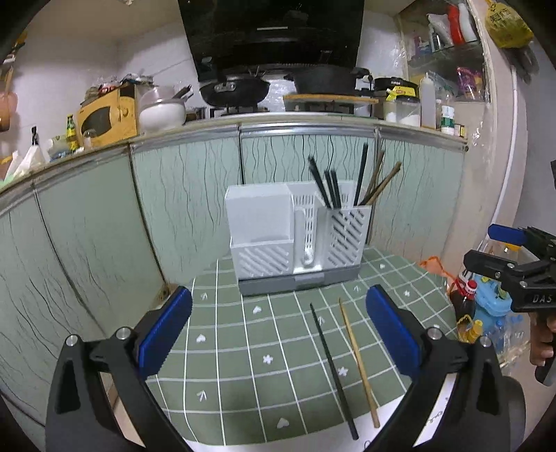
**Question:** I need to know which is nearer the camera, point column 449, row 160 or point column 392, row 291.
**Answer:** point column 392, row 291

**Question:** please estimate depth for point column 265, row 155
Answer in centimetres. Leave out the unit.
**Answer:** 65.9

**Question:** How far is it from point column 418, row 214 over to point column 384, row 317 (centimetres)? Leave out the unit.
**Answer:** 80.6

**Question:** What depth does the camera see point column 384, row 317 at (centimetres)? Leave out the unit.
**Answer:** 8.7

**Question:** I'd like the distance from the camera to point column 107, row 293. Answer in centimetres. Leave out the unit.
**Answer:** 53.5

